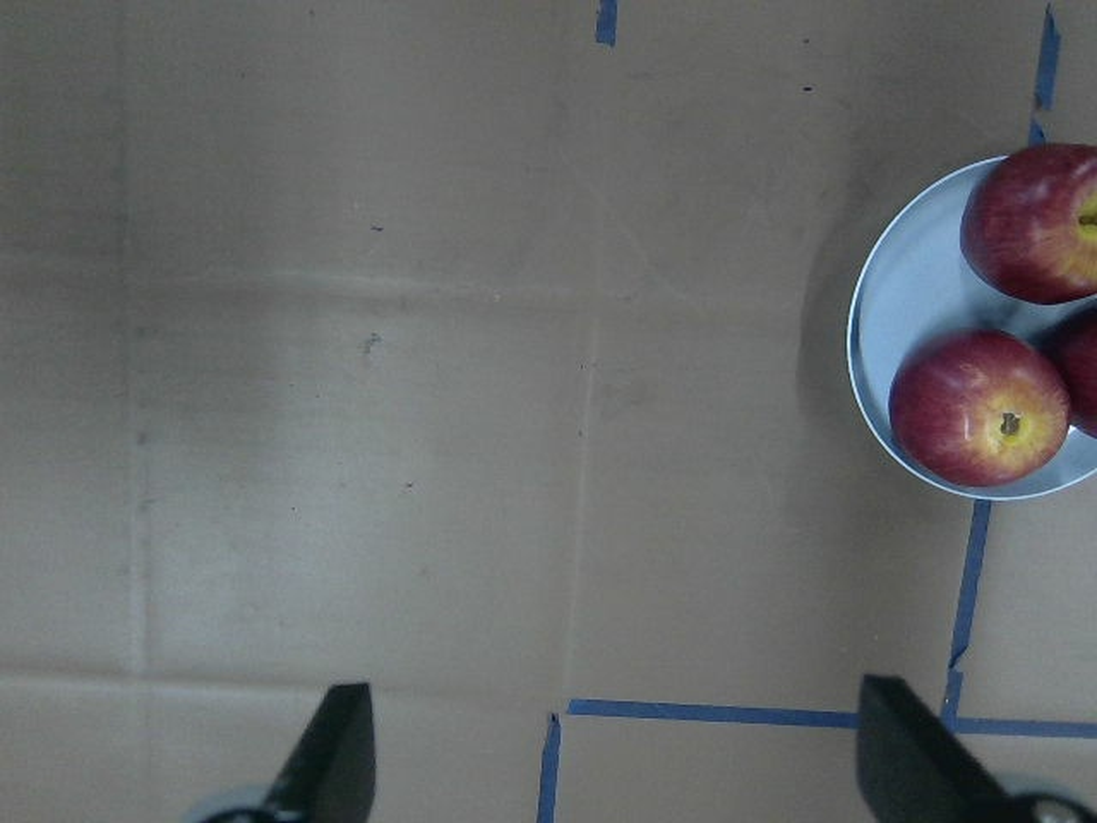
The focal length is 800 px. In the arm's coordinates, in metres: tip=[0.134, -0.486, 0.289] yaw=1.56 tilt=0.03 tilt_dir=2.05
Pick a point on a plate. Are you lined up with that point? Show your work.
Plate: pixel (892, 343)
Where the gripper would land: (564, 471)
Error right in the picture ≈ 0.179 m
Error up in the picture ≈ 0.067 m
Picture right, in the arm's axes = (cos(yaw), sin(yaw)) = (cos(1.56), sin(1.56)) = (0.011, 1.000)
Picture up, in the arm's axes = (-sin(yaw), cos(yaw)) = (-1.000, 0.011)
Move = error right * picture right + error up * picture up = 0.179 * (0.011, 1.000) + 0.067 * (-1.000, 0.011) = (-0.065, 0.180) m
Goal = tip + move = (0.134, -0.486) + (-0.065, 0.180) = (0.069, -0.306) m
Distance to move = sqrt((-0.065)^2 + 0.180^2) = 0.191 m
Lined up (within 0.02 m)? 0.191 >= 0.02, so no
